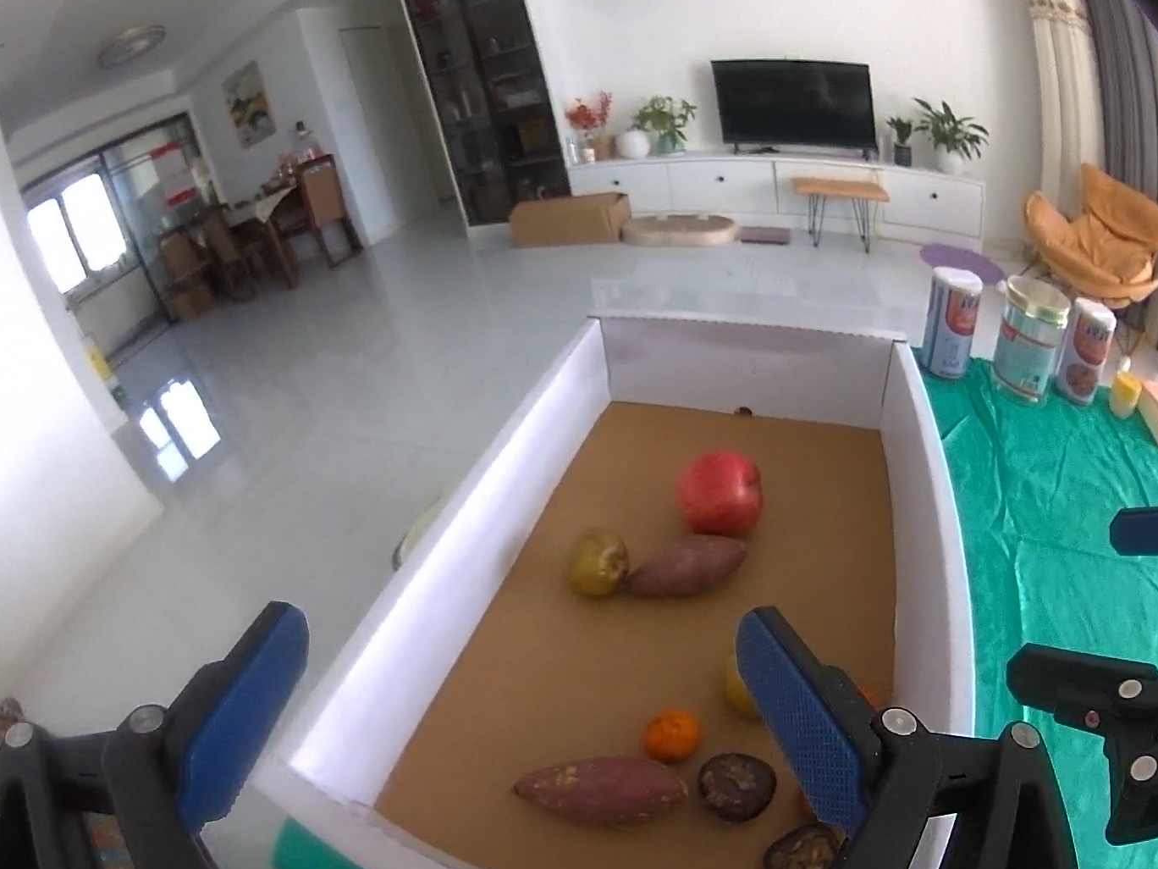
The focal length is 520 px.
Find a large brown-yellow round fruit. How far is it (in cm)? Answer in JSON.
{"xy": [598, 561], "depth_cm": 35.1}
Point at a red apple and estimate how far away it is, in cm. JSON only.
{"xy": [720, 496], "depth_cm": 34.2}
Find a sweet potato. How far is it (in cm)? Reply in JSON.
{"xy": [612, 790], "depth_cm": 22.5}
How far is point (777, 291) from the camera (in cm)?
184.5
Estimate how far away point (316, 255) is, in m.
4.01
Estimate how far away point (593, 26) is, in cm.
215.0
